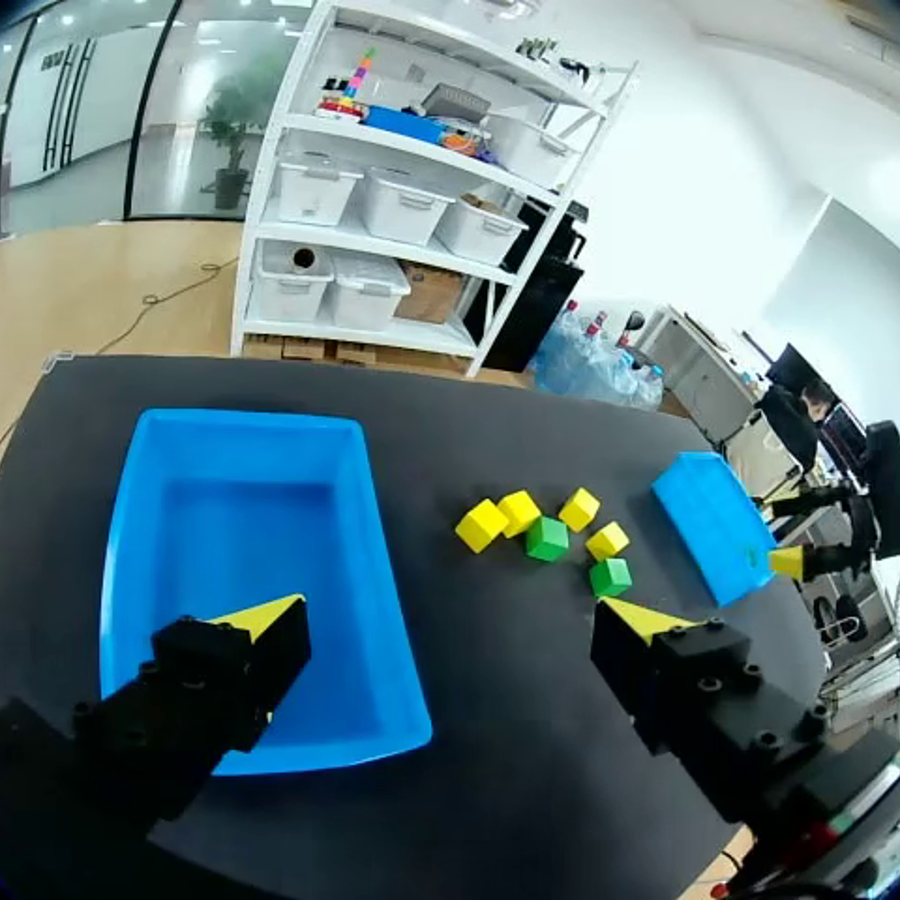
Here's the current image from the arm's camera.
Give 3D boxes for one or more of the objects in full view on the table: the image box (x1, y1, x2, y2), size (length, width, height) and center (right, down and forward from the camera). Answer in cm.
- yellow cube: [456, 499, 508, 553]; [2.9, 2.5, 2.9]; [2.6, 6.9, 34.2] cm
- green cube: [527, 516, 568, 562]; [3.3, 3.1, 2.7]; [9.0, 8.6, 36.5] cm

